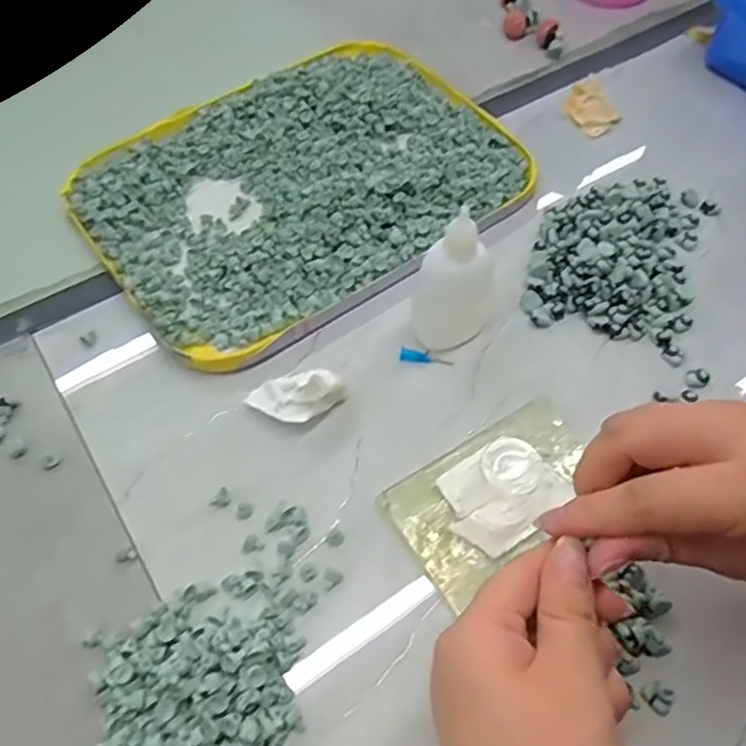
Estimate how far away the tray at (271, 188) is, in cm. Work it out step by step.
Endpoints: (121, 289), (465, 95)
Actual size ≈ 25.9 cm
Size in the image = √((465 − 121)² + (289 − 95)²) = 395 px
Focal length ≈ 660 px
Depth = focal length × actual size ÷ size in the image = 660 × 25.9 ÷ 395 = 43.3 cm
